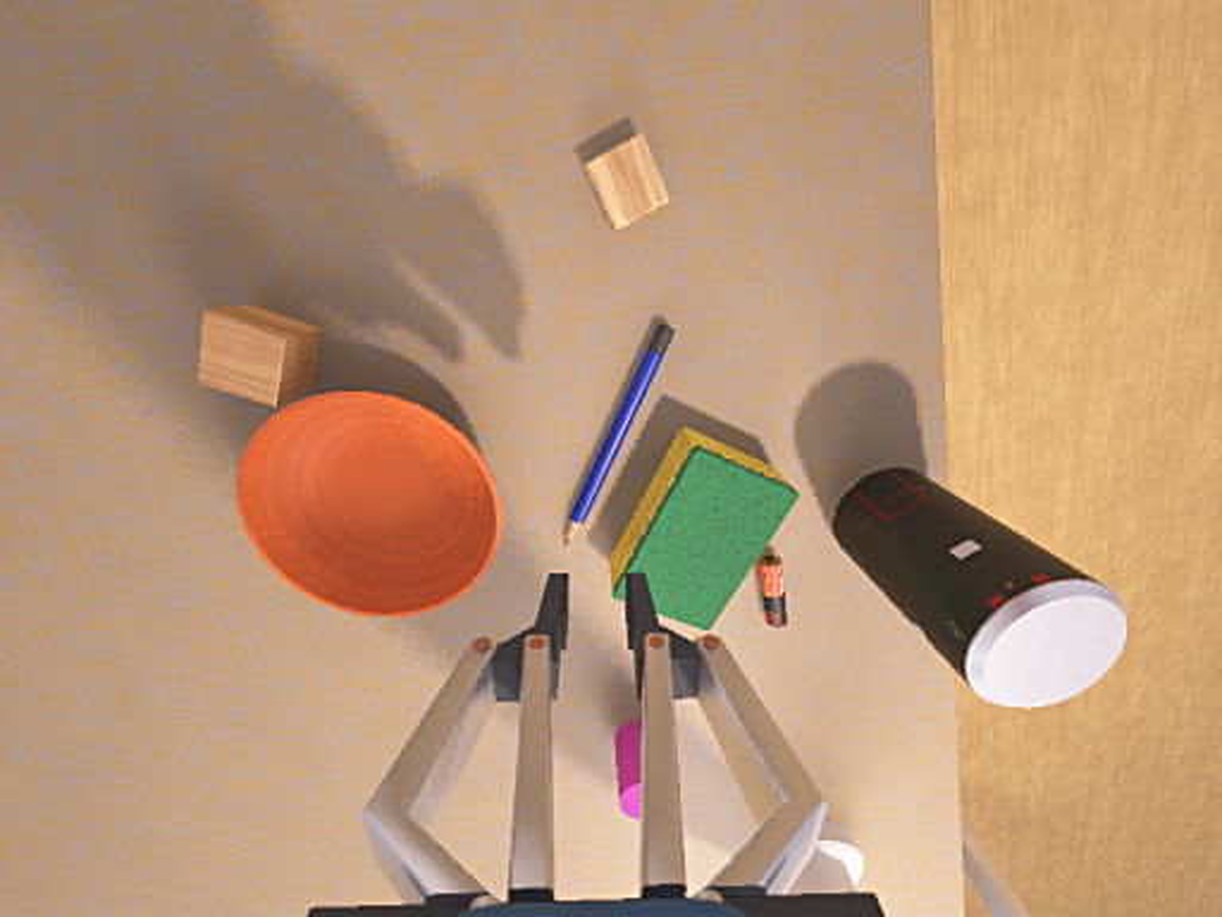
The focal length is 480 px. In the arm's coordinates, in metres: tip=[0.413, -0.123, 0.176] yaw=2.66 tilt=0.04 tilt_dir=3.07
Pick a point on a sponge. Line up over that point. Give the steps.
Sponge: pixel (700, 528)
Spot straight below the gripper: (588, 460)
Error right in the image ≈ 0.059 m
Error up in the image ≈ -0.025 m
Image right, in the arm's axes = (cos(yaw), sin(yaw)) = (cos(2.66), sin(2.66)) = (-0.886, 0.463)
Image up, in the arm's axes = (-sin(yaw), cos(yaw)) = (-0.463, -0.886)
Move = error right × image right + error up × image up = 0.059 × (-0.886, 0.463) + (-0.025) × (-0.463, -0.886) = (-0.041, 0.049) m
Goal = tip + move = (0.413, -0.123) + (-0.041, 0.049) = (0.372, -0.074) m
Length of the move = √((-0.041)² + 0.049²) = 0.064 m
Already lined up (within 0.02 m)? 0.064 ≥ 0.02, so no
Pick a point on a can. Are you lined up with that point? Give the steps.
Can: pixel (979, 591)
Spot straight below the gripper: (588, 460)
Error right in the image ≈ 0.159 m
Error up in the image ≈ -0.017 m
Image right, in the arm's axes = (cos(yaw), sin(yaw)) = (cos(2.66), sin(2.66)) = (-0.886, 0.463)
Image up, in the arm's axes = (-sin(yaw), cos(yaw)) = (-0.463, -0.886)
Move = error right × image right + error up × image up = 0.159 × (-0.886, 0.463) + (-0.017) × (-0.463, -0.886) = (-0.133, 0.089) m
Goal = tip + move = (0.413, -0.123) + (-0.133, 0.089) = (0.280, -0.034) m
Length of the move = √((-0.133)² + 0.089²) = 0.160 m
Lined up (within 0.02 m)? 0.160 ≥ 0.02, so no
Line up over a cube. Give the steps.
Cube: pixel (256, 354)
Spot straight below the gripper: (588, 460)
Error right in the image ≈ -0.149 m
Error up in the image ≈ 0.067 m
Image right, in the arm's axes = (cos(yaw), sin(yaw)) = (cos(2.66), sin(2.66)) = (-0.886, 0.463)
Image up, in the arm's axes = (-sin(yaw), cos(yaw)) = (-0.463, -0.886)
Move = error right × image right + error up × image up = -0.149 × (-0.886, 0.463) + 0.067 × (-0.463, -0.886) = (0.101, -0.128) m
Goal = tip + move = (0.413, -0.123) + (0.101, -0.128) = (0.514, -0.251) m
Length of the move = √(0.101² + (-0.128)²) = 0.163 m
Already lined up (within 0.02 m)? 0.163 ≥ 0.02, so no
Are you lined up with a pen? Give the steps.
Pen: pixel (619, 428)
Spot straight below the gripper: (588, 460)
Error right in the image ≈ 0.016 m
Error up in the image ≈ 0.023 m
Image right, in the arm's axes = (cos(yaw), sin(yaw)) = (cos(2.66), sin(2.66)) = (-0.886, 0.463)
Image up, in the arm's axes = (-sin(yaw), cos(yaw)) = (-0.463, -0.886)
Move = error right × image right + error up × image up = 0.016 × (-0.886, 0.463) + 0.023 × (-0.463, -0.886) = (-0.025, -0.013) m
Goal = tip + move = (0.413, -0.123) + (-0.025, -0.013) = (0.388, -0.136) m
Length of the move = √((-0.025)² + (-0.013)²) = 0.028 m
Lined up (within 0.02 m)? 0.028 ≥ 0.02, so no
